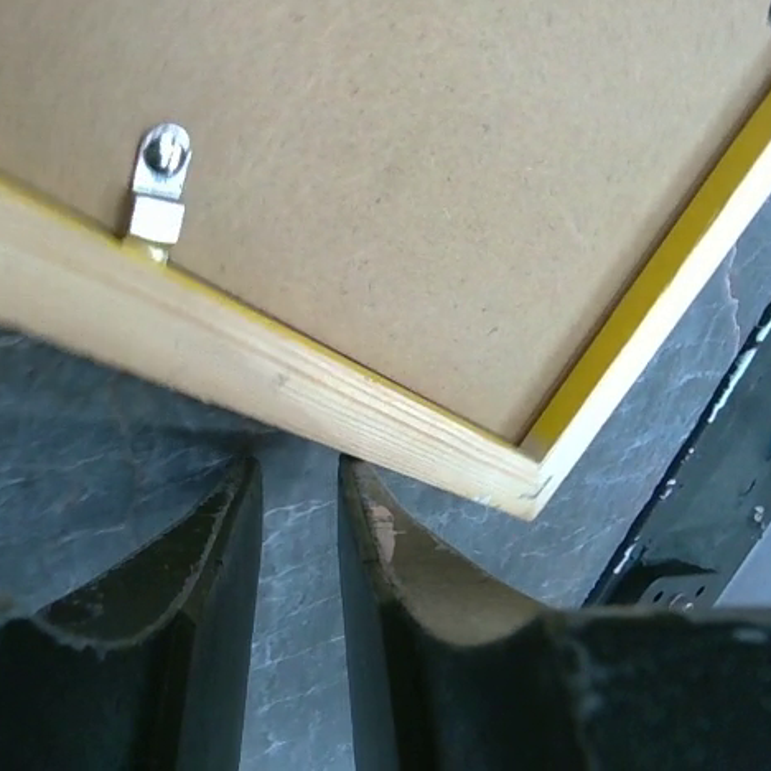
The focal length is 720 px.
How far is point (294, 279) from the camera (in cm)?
13.0
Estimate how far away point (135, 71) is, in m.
0.10
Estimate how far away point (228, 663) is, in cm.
10.0
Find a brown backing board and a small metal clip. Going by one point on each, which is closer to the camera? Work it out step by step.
Brown backing board: pixel (458, 132), depth ≈ 13.2 cm
Small metal clip: pixel (162, 154), depth ≈ 10.7 cm
Depths: 10.7 < 13.2
Closer to the camera: small metal clip
